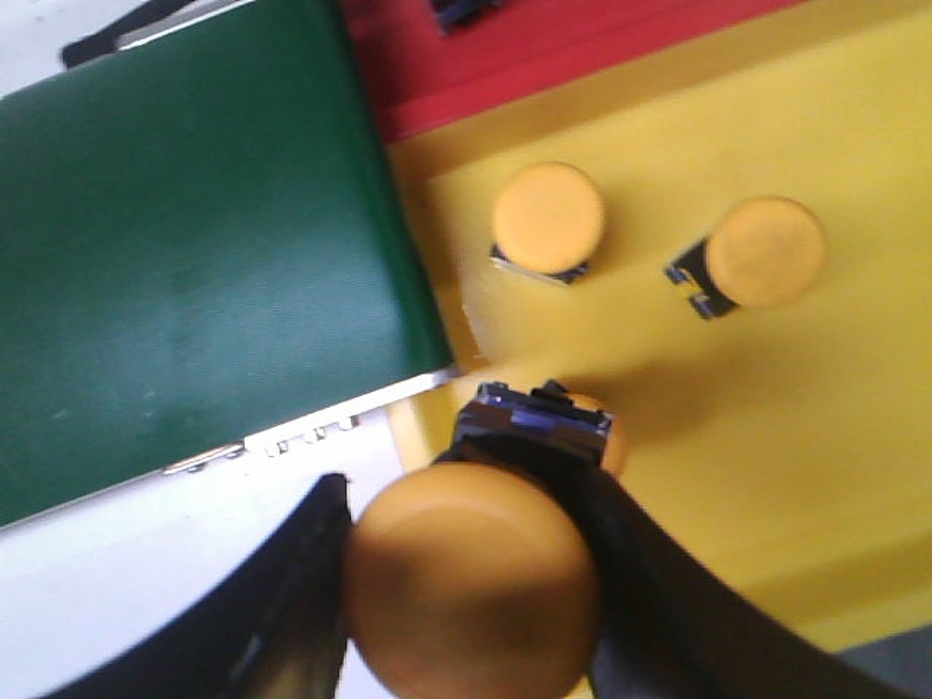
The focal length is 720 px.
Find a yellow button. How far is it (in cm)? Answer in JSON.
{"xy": [548, 217], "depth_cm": 24.4}
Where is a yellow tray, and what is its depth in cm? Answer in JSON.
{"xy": [778, 425], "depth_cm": 31.0}
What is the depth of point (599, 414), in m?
0.131
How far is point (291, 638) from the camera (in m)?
0.077
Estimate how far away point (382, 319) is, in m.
0.256
